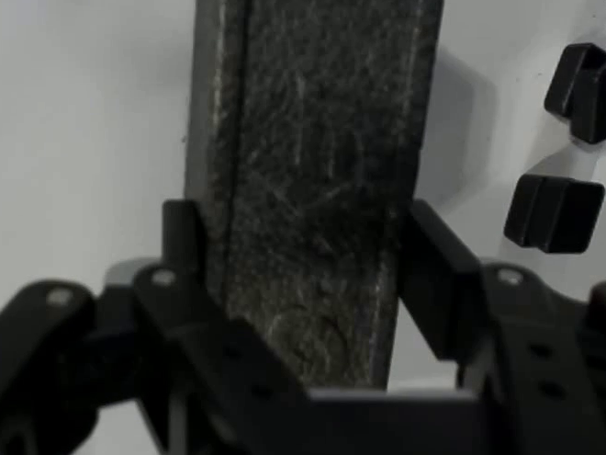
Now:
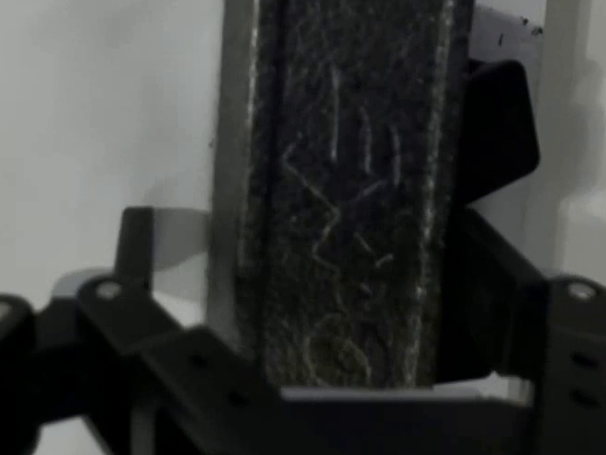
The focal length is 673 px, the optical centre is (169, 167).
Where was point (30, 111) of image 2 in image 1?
hidden
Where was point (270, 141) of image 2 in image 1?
moved
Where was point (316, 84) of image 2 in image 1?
moved
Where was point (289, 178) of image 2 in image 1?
moved
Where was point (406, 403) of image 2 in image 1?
on the gripper
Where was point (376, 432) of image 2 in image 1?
on the gripper
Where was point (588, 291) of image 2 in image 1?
on the gripper
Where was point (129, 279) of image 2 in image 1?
on the gripper
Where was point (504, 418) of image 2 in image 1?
on the gripper
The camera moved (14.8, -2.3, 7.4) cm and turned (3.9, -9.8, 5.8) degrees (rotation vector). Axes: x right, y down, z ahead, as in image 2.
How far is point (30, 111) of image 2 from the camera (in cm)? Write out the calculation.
Match in image 1: hidden, so can't triangulate
Depth: about 15.7 cm
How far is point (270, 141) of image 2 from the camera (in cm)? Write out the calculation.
Match in image 1: it moved, so can't triangulate
Depth: about 14.9 cm
